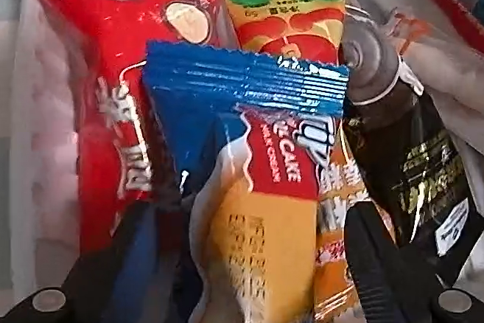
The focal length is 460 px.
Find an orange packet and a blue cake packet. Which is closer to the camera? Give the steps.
Orange packet: pixel (286, 8), depth ≈ 17.3 cm
Blue cake packet: pixel (249, 216), depth ≈ 10.7 cm
Comparison: 10.7 < 17.3
Closer: blue cake packet
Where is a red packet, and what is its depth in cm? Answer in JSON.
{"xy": [118, 38], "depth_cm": 14.2}
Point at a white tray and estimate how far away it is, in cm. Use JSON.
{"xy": [28, 142], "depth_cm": 13.8}
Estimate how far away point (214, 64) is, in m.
0.141
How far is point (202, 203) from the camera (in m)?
0.112
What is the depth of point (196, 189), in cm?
11.7
